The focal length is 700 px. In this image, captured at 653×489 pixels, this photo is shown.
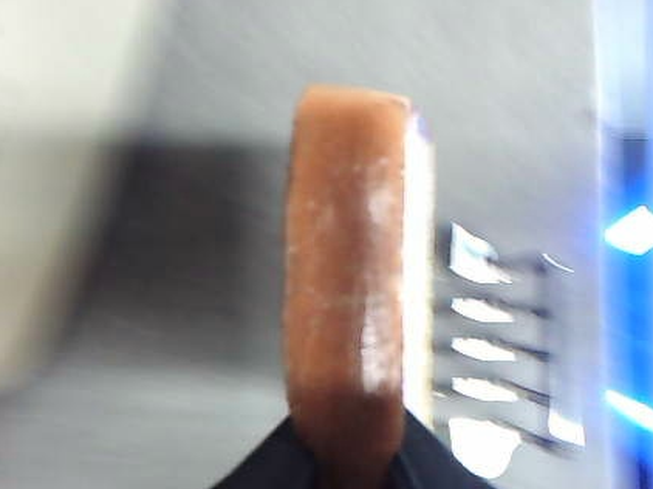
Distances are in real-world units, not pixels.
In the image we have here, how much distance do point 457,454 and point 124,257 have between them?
193 mm

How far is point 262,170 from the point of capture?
0.360 m

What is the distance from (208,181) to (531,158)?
163mm

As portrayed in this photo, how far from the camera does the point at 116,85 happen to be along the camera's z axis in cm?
33.0

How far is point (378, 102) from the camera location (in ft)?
0.339

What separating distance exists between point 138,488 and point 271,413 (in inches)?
2.98

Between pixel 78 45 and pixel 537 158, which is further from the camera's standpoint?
pixel 537 158

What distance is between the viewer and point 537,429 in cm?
33.4

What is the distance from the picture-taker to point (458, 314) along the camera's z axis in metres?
0.341

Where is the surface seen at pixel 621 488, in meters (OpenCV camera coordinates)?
(0.140, 0.116, 0.328)

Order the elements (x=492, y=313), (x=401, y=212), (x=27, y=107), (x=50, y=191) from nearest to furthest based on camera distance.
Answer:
1. (x=401, y=212)
2. (x=27, y=107)
3. (x=50, y=191)
4. (x=492, y=313)

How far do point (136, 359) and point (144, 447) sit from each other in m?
0.044

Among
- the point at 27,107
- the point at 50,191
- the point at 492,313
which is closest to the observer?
the point at 27,107

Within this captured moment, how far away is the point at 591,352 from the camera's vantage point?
0.336 meters

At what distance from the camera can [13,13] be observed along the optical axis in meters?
0.241

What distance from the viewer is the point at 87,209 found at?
1.135 feet

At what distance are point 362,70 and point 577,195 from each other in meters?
0.125

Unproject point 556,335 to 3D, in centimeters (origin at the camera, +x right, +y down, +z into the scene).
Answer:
(11.2, 4.4, 33.7)

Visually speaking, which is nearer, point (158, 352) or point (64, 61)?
point (64, 61)

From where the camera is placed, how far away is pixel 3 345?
32.1 centimetres

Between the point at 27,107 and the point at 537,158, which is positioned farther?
the point at 537,158

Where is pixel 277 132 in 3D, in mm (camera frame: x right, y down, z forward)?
(-25, -57, 361)

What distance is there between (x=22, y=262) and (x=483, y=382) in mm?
216
